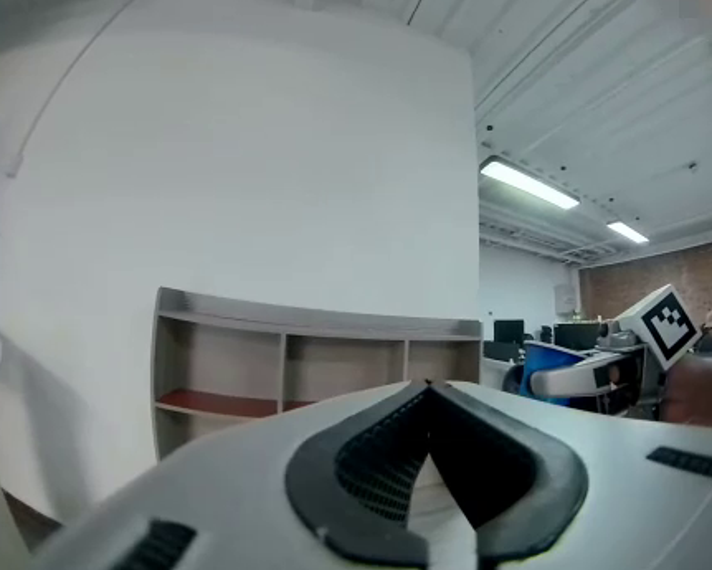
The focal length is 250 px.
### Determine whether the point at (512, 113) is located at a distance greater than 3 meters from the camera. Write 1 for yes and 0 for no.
0

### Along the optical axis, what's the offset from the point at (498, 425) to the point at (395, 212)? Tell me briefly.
By about 0.761 meters.

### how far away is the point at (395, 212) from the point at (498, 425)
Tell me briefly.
Around 0.822 meters, point to point.

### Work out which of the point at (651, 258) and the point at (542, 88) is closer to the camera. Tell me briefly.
The nearer one is the point at (542, 88).

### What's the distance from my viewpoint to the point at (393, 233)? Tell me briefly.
About 0.819 meters.

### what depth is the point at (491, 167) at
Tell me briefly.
The point at (491, 167) sits about 1.504 meters away.

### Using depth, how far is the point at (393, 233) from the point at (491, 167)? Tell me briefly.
Best guess: 1.280 meters.

